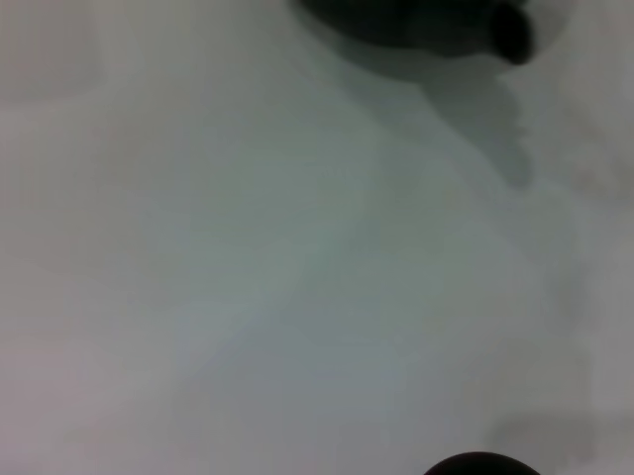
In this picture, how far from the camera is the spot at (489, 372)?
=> 26.9 cm
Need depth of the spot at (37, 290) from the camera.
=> 26.5 cm
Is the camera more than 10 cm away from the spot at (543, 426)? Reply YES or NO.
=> YES
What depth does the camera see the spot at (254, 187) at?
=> 28.1 cm
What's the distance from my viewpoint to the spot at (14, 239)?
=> 27.0 cm
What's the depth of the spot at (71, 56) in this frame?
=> 29.1 cm
